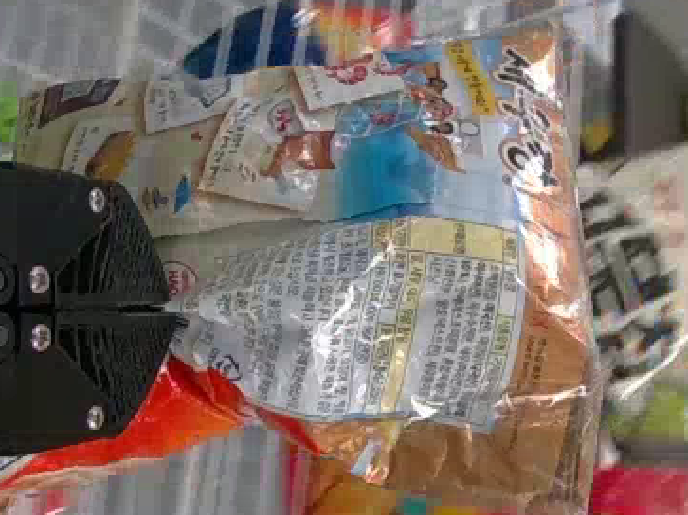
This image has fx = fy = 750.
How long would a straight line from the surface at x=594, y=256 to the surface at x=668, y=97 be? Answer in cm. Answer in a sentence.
The surface at x=594, y=256 and the surface at x=668, y=97 are 108.7 cm apart.
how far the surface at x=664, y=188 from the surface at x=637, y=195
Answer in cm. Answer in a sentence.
The surface at x=637, y=195 lies at a distance from the surface at x=664, y=188 of about 1.6 cm.
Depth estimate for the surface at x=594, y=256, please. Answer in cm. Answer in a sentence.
From the look of it, the surface at x=594, y=256 is 38.6 cm from the camera.
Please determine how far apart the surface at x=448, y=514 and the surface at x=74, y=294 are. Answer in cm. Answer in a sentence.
The vector from the surface at x=448, y=514 to the surface at x=74, y=294 has a length of 25.7 cm.
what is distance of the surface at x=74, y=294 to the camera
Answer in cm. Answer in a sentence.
The surface at x=74, y=294 has a depth from the camera of 15.0 cm.
